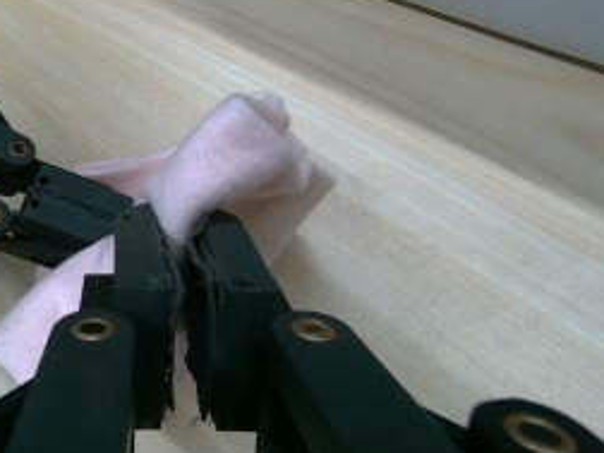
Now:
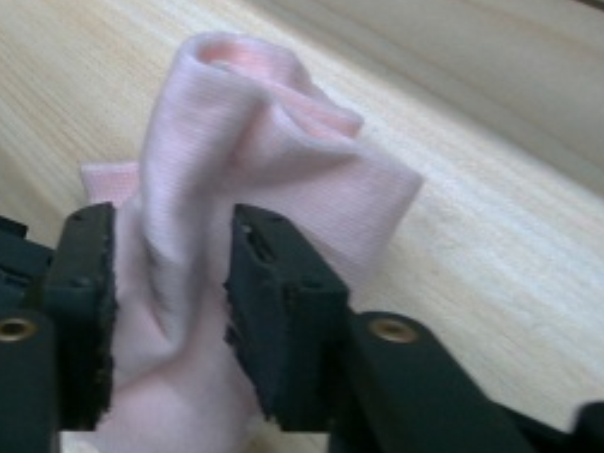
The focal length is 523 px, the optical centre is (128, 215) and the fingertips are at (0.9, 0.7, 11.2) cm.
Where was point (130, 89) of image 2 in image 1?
[132, 100]
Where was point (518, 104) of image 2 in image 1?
[420, 94]
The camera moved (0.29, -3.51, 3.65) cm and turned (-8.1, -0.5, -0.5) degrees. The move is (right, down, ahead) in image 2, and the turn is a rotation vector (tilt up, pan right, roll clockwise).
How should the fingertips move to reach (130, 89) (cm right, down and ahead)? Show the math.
Same point in image 1: (132, 100)
Lens distortion: small
With the camera's turn undone = (132, 100) rotated by (8.1, 0.5, 0.5) degrees = (138, 19)
Disparity in y = 19 - 89 = -70 px
Pixels from centre = 19 - 215 = -196 px
Depth = (focal length * move down - pixels from centre * move ahead) / disparity = (523 * (-3.51) - (-196) * 3.65) / (-70) = (-1835.73 - (-715.4)) / (-70) = -1120.33 / (-70) = 16.0 cm
Right of the camera = (x - centre x) * depth / focal length = (130 - 128) * 16.0 / 523 = 0.1 cm
Down from the camera = (y - centre y) * depth / focal length = (89 - 215) * 16.0 / 523 = -3.9 cm
From the fingertips = (right, down, depth) - fingertips = (0.1, -3.9, 16.0) - (0.9, 0.7, 11.2) = (-0.8, -4.6, 4.8) cm
Between the fingers? no
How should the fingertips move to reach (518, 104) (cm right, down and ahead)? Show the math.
Same point in image 1: (420, 94)
Lens distortion: small
With the camera's turn undone = (420, 94) rotated by (8.1, 0.5, 0.5) degrees = (441, 15)
Disparity in y = 15 - 104 = -89 px
Pixels from centre = 15 - 215 = -200 px
Depth = (focal length * move down - pixels from centre * move ahead) / disparity = (523 * (-3.51) - (-200) * 3.65) / (-89) = (-1835.73 - (-730)) / (-89) = -1105.73 / (-89) = 12.4 cm
Right of the camera = (x - centre x) * depth / focal length = (518 - 128) * 12.4 / 523 = 9.2 cm
Down from the camera = (y - centre y) * depth / focal length = (104 - 215) * 12.4 / 523 = -2.6 cm
From the fingertips = (right, down, depth) - fingertips = (9.2, -2.6, 12.4) - (0.9, 0.7, 11.2) = (8.3, -3.3, 1.2) cm
Between the fingers? no
